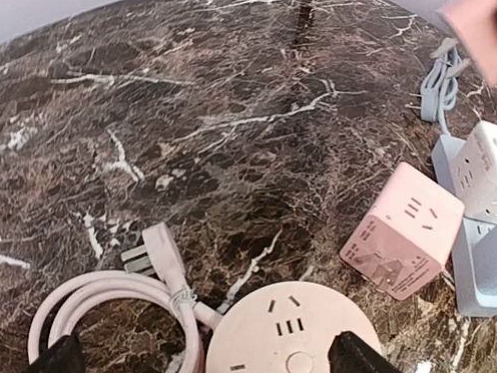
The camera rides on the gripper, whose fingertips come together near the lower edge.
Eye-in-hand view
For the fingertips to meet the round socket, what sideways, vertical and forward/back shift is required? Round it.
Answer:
Right by 4 centimetres, down by 7 centimetres, forward by 5 centimetres.
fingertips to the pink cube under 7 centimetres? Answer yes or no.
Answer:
No.
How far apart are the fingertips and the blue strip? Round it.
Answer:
22 centimetres.
